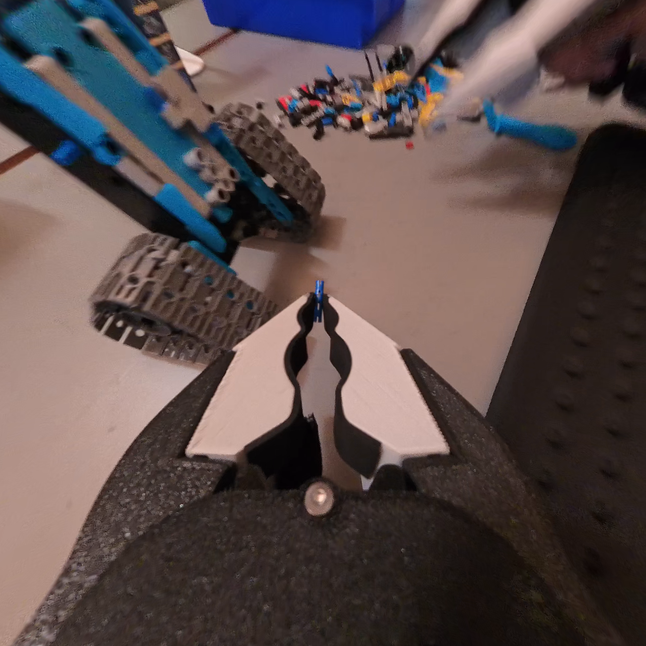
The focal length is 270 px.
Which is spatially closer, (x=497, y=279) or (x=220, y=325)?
(x=220, y=325)

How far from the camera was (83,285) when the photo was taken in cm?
21.8

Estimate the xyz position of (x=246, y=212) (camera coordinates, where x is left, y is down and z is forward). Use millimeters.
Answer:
(44, -63, 154)

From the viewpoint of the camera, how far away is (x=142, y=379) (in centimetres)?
18.2

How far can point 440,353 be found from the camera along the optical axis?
0.18 m

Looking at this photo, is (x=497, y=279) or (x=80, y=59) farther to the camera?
(x=497, y=279)

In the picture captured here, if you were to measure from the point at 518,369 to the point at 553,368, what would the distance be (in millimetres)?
17

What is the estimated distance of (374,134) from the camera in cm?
28.7

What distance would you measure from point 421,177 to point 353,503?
0.29 m

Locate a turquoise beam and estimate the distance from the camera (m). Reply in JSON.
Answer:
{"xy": [528, 129], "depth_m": 0.273}

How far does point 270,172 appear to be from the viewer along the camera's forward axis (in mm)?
174

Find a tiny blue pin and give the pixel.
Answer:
(318, 300)

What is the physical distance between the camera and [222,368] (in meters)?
0.09

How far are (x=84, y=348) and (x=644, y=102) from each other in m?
0.46

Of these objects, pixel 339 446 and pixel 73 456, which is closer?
pixel 339 446

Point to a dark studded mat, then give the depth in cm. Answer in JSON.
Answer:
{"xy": [587, 332], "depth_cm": 16.5}

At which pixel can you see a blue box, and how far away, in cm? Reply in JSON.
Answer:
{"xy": [304, 14], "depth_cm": 37.1}

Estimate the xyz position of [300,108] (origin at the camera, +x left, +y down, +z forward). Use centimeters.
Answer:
(2.5, -24.6, 31.1)

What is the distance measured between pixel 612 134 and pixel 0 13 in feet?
1.77

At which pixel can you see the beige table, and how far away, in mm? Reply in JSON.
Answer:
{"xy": [402, 279], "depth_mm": 210}

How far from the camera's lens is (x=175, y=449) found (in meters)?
0.06

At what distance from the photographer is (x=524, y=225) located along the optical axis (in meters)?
0.23

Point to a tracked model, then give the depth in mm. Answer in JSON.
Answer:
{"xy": [195, 216], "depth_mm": 130}
